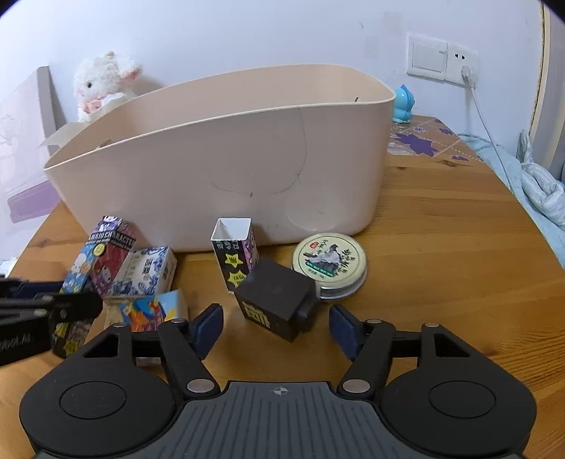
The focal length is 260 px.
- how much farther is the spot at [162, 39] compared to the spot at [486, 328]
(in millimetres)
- The spot at [162, 39] is farther by 198mm.
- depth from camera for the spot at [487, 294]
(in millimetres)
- It's about 162mm away.
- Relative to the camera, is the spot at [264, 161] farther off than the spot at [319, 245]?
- Nope
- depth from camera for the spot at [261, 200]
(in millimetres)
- Roughly 176mm.
